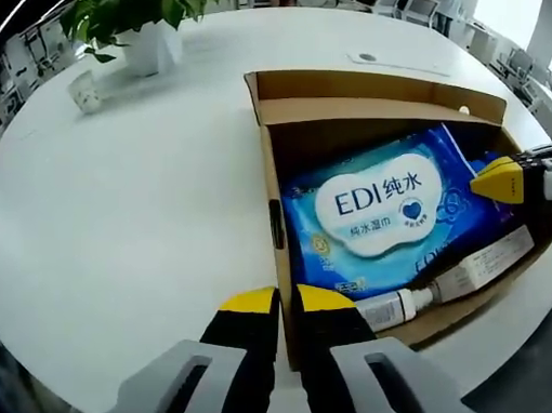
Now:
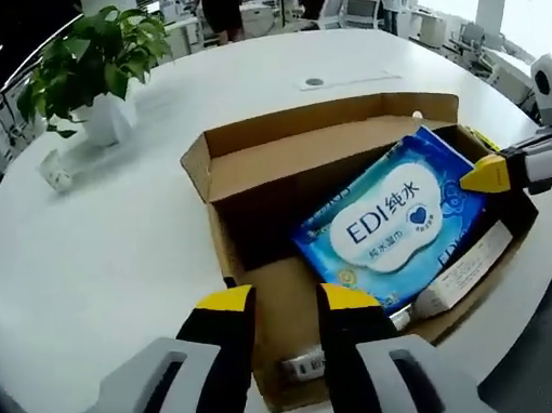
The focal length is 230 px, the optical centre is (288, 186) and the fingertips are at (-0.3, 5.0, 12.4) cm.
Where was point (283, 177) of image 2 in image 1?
[333, 119]
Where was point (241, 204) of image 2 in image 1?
[283, 136]
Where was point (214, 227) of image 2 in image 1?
[266, 147]
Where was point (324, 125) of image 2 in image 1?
[371, 96]
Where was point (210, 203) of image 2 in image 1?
[265, 126]
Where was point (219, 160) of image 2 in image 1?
[265, 101]
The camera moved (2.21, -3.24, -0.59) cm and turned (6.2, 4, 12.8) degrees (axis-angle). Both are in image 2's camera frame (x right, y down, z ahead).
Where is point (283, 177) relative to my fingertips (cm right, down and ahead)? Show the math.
Same point in image 1: (333, 119)
Lens distortion: too large to triangulate
Depth by eye ≈ 17.7 cm
Right of the camera = (x - centre x) * depth / focal length = (283 - 288) * 17.7 / 230 = -0.4 cm
Down from the camera = (y - centre y) * depth / focal length = (177 - 186) * 17.7 / 230 = -0.7 cm
Offset = (right, down, depth) - fingertips = (-0.4, -0.7, 17.7) - (-0.3, 5.0, 12.4) = (-0.1, -5.7, 5.3) cm
Between the fingers? no
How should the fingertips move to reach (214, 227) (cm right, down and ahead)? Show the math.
Same point in image 1: (266, 147)
Lens distortion: small
Without the rotation = (266, 147) rotated by (-6.2, -4, -12.8) degrees = (245, 179)
Shift in y = 179 - 227 = -48 px
Pixels from centre = 179 - 186 = -7 px
Depth = (focal length * move down - pixels from centre * move ahead) / shift = (230 * (-3.24) - (-7) * (-0.59)) / (-48) = (-745.2 - 4.13) / (-48) = -749.33 / (-48) = 15.6 cm
Right of the camera ≈ -5.2 cm
Down from the camera ≈ 2.9 cm
Offset = (right, down, depth) - fingertips = (-5.2, 2.9, 15.6) - (-0.3, 5.0, 12.4) = (-4.9, -2.1, 3.2) cm
Between the fingers? no
